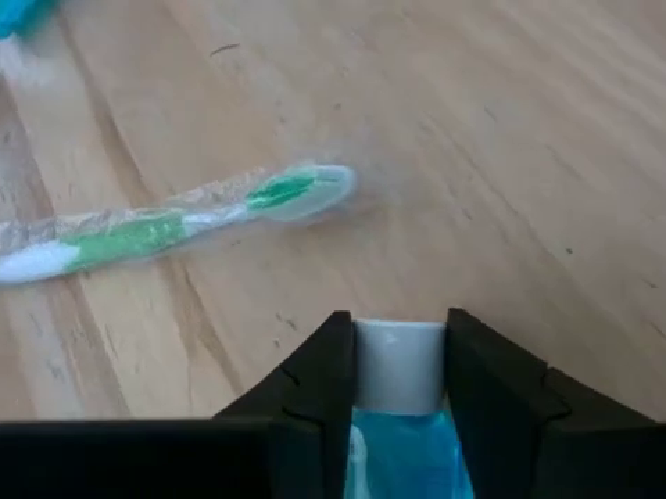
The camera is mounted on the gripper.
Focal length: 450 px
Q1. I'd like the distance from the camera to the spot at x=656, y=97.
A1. Somewhere near 9.6 cm.

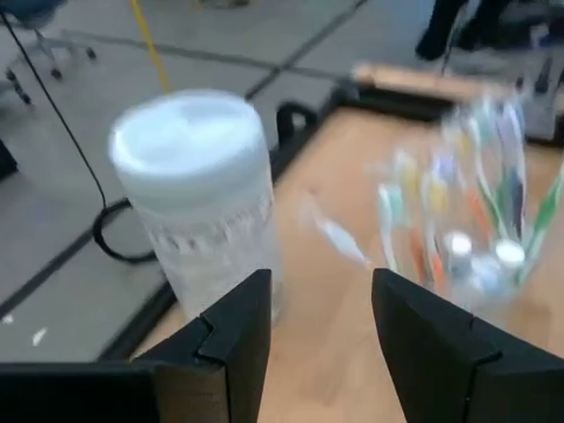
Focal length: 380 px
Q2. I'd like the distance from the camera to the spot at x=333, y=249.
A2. Somewhere near 44.5 cm.

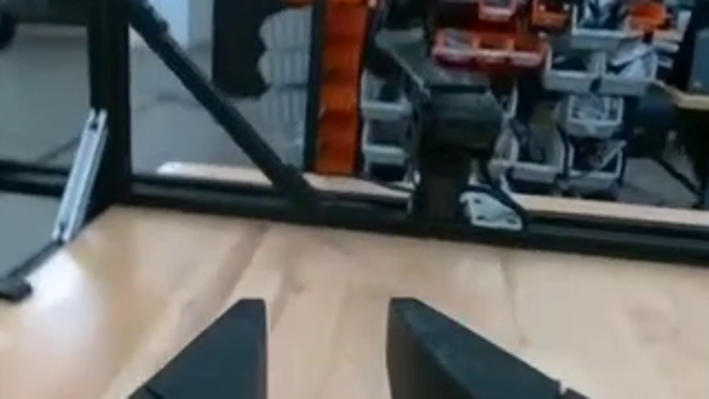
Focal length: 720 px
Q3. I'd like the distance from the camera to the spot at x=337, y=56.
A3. Somewhere near 277.4 cm.

